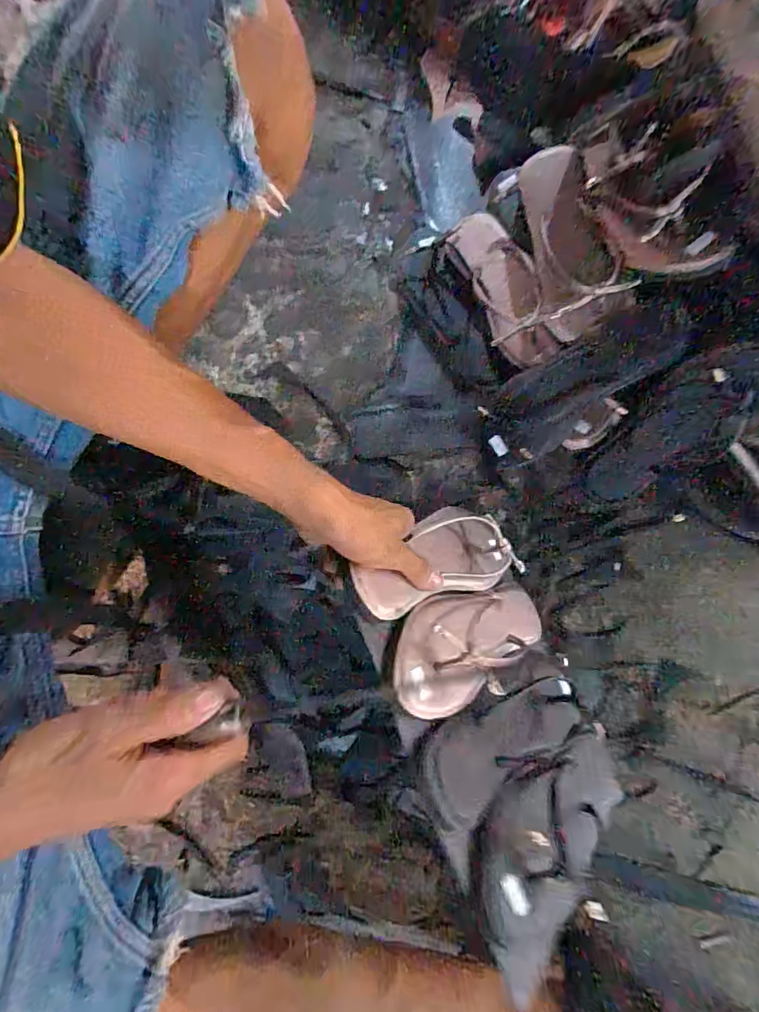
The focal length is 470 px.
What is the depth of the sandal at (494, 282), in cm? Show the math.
Endpoints: (468, 215), (541, 362)
Physical size ≈ 20.1 cm
Size in pixels = √((541 - 468)² + (362 - 215)²) = 164 px
Distance from the camera = focal length × physical size / size in pixels = 470 × 20.1 / 164 = 57.6 cm
